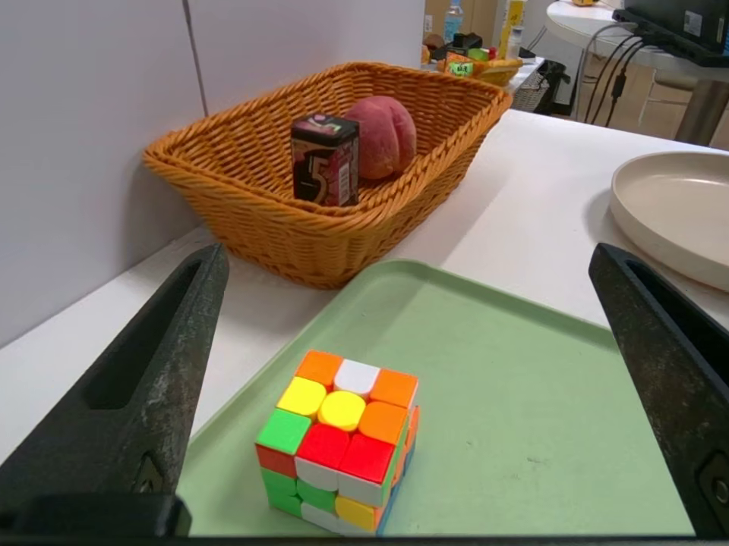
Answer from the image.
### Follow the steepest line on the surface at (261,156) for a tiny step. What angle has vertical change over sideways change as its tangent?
Roughly 77 degrees

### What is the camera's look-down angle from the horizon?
Roughly 39 degrees

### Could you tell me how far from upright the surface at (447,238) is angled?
Roughly 90 degrees

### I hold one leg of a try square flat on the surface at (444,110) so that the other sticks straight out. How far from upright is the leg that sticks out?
Roughly 74 degrees

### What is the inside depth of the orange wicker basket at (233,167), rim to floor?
Roughly 8.1cm

